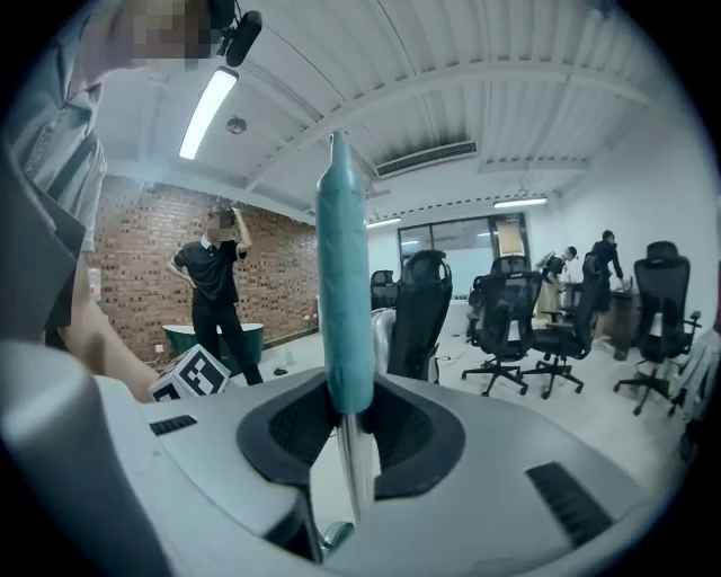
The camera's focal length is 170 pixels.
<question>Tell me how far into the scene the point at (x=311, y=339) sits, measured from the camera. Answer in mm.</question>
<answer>3101 millimeters</answer>
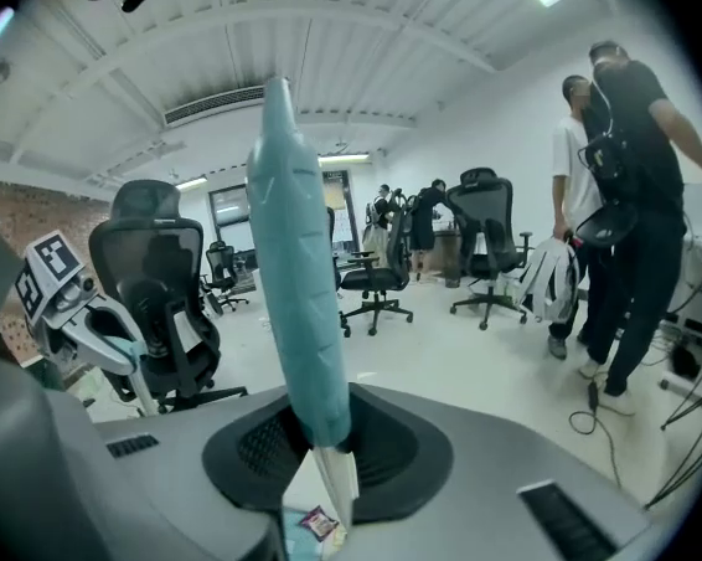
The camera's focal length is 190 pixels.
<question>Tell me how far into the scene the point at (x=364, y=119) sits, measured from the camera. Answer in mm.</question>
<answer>2523 millimeters</answer>
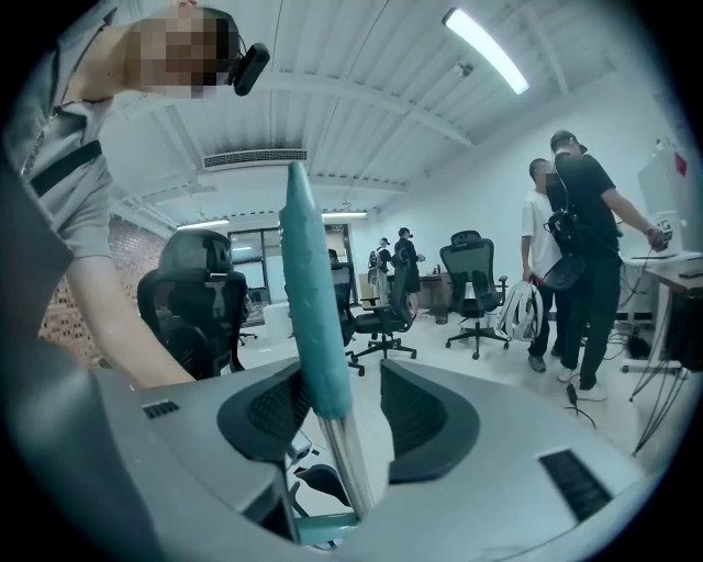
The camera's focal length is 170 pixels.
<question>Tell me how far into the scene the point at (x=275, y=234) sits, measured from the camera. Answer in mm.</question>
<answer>4191 millimeters</answer>
